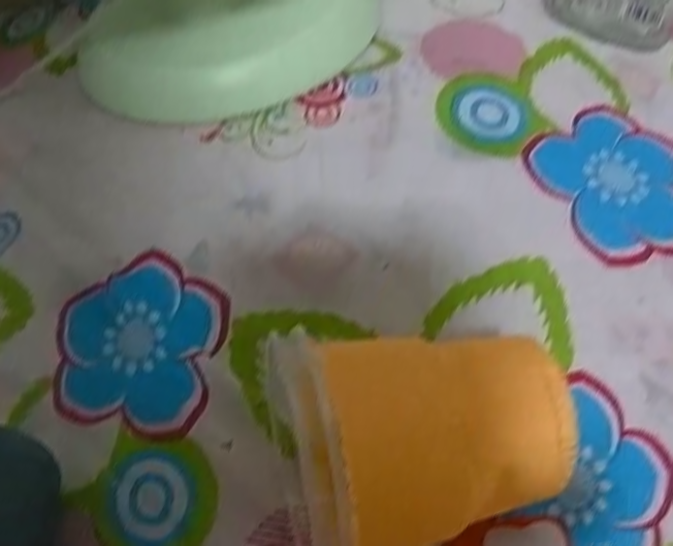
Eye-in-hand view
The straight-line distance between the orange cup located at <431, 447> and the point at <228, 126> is 20.5 cm.
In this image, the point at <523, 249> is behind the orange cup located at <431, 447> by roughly 10.1 cm.
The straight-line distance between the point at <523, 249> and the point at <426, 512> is 13.5 cm.
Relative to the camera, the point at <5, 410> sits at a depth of 23.4 cm.
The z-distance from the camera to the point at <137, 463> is 21.8 cm.
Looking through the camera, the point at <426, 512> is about 15.5 cm away.
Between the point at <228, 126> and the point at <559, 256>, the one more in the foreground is the point at <559, 256>.
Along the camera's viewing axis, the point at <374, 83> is 31.4 cm out.
